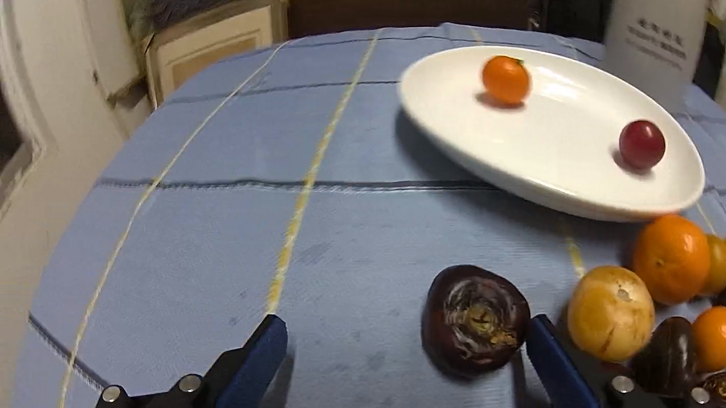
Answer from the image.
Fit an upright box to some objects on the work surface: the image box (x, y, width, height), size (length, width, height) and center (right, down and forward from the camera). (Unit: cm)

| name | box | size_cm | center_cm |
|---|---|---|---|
| dark brown mushroom | [422, 265, 109, 112] | [4.0, 3.8, 2.5] | [4.2, 4.9, 11.2] |

